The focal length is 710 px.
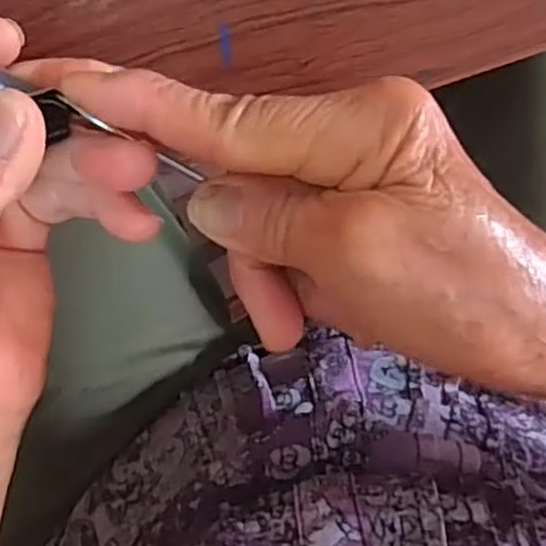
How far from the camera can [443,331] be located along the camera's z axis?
17.3 cm

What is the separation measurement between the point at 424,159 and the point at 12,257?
0.409 ft

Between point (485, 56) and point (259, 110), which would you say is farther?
point (485, 56)

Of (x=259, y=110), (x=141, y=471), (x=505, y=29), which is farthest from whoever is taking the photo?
(x=141, y=471)

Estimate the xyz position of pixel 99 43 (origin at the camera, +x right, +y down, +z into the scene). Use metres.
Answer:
(-0.059, -0.077, 0.227)

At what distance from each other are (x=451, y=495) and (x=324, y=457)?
50 millimetres

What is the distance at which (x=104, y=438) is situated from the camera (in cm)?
35.8

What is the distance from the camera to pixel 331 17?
0.229 metres

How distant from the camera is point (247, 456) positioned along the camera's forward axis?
0.961ft

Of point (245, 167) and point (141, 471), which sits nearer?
point (245, 167)

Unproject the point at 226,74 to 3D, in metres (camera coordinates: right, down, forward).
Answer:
(-0.016, -0.067, 0.233)

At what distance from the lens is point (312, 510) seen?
26.2cm

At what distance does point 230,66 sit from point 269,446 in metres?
0.151

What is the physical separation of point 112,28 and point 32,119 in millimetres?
69

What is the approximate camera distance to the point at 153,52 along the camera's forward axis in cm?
22.8

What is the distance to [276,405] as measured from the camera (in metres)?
0.335

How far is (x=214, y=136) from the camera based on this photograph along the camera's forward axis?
6.92 inches

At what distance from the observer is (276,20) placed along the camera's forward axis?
0.229 meters

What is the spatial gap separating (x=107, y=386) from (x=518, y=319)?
0.232 meters

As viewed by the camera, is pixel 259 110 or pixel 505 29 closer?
pixel 259 110

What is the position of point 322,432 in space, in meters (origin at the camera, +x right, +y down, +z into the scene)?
(0.018, 0.061, 0.293)

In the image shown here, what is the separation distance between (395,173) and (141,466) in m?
0.228

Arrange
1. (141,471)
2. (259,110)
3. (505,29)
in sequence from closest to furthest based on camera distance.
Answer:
(259,110), (505,29), (141,471)
